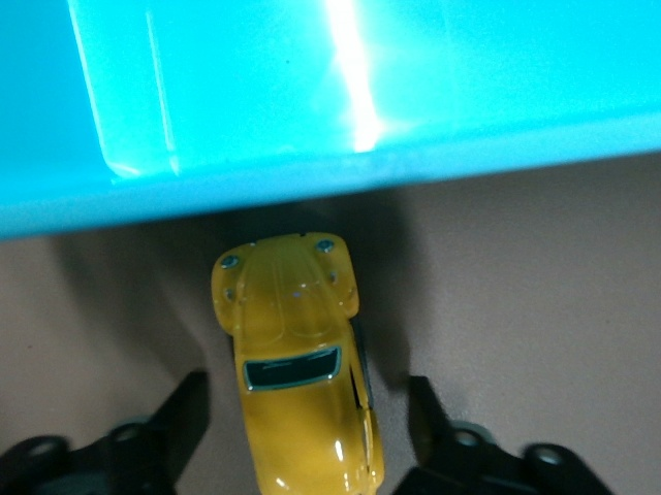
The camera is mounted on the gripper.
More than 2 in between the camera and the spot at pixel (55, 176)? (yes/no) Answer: yes
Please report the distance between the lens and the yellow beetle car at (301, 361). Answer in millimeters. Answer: It's roughly 121 mm from the lens.
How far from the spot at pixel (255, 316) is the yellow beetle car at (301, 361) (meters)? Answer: The distance is about 0.020 m.
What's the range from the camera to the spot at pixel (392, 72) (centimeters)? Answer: 13.7 cm, roughly.
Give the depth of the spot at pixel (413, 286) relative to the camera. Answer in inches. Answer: Its depth is about 6.0 in.
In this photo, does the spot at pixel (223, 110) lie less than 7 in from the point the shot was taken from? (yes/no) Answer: yes
